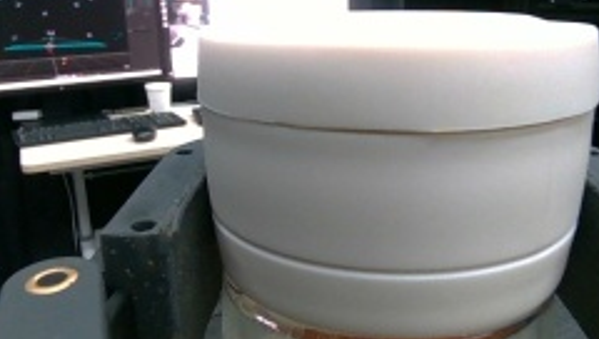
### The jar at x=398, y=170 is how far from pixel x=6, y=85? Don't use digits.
One hundred ninety-six centimetres

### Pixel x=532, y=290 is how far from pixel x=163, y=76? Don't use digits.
Two hundred five centimetres

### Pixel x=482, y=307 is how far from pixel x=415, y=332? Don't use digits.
One centimetre

